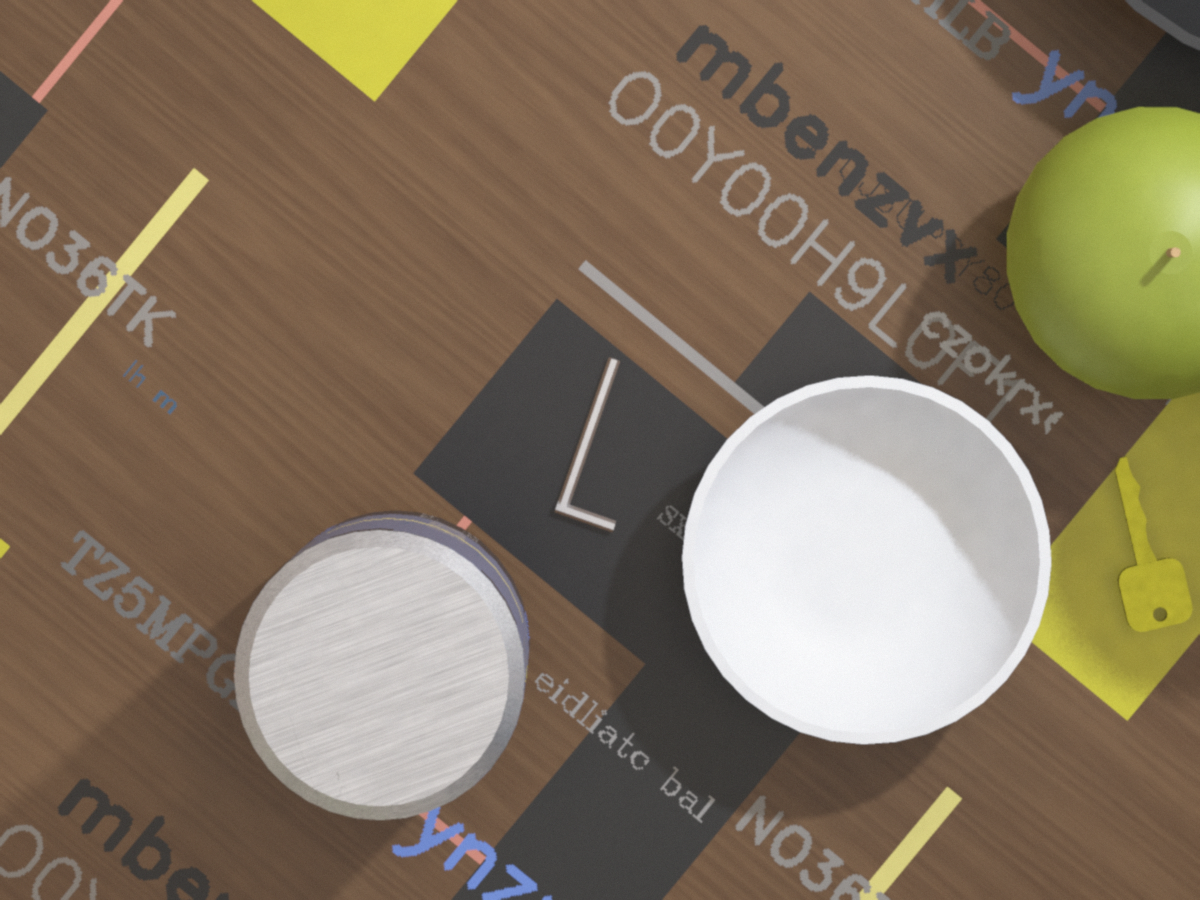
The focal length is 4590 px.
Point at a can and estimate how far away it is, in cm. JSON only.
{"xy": [384, 666], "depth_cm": 116.5}
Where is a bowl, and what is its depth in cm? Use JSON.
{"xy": [866, 559], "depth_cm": 127.0}
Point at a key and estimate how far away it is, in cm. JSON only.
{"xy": [1148, 572], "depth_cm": 127.2}
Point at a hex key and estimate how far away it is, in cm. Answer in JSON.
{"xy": [583, 452], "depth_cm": 127.0}
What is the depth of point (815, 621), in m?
1.271
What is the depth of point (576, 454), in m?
1.271
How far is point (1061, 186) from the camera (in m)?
1.212
